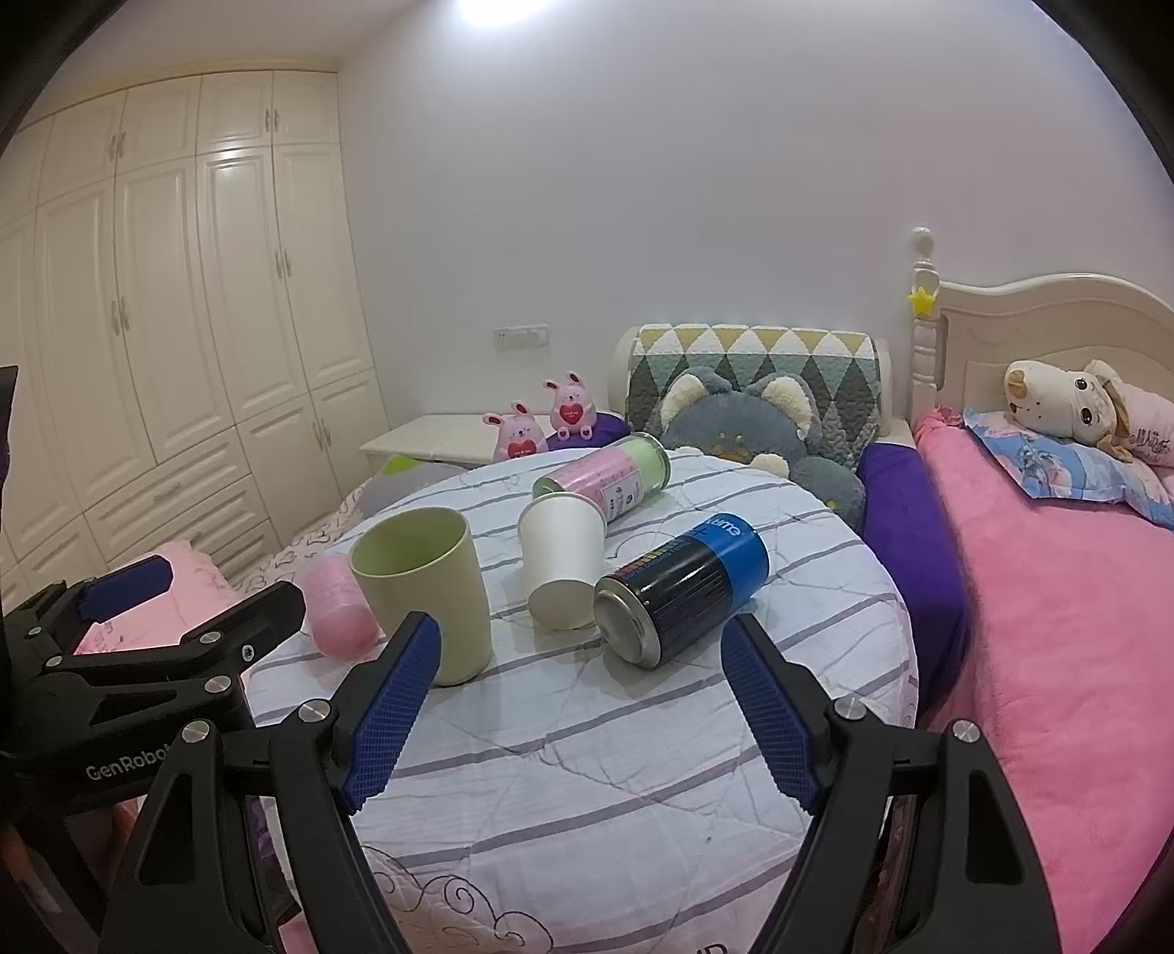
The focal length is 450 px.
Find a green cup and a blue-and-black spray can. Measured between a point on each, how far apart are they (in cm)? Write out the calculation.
Green cup: pixel (426, 595), depth ≈ 23.2 cm
Blue-and-black spray can: pixel (679, 588), depth ≈ 25.3 cm
Difference in the image plane ≈ 14.0 cm
Depth difference = 25.3 − 23.2 = 2.1 cm
Distance = √(difference in the image plane² + depth difference²) = √(14.0² + 2.1²) = 14.2 cm
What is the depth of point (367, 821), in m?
0.178
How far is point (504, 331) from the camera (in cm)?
150.6
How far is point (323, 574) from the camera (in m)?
0.304
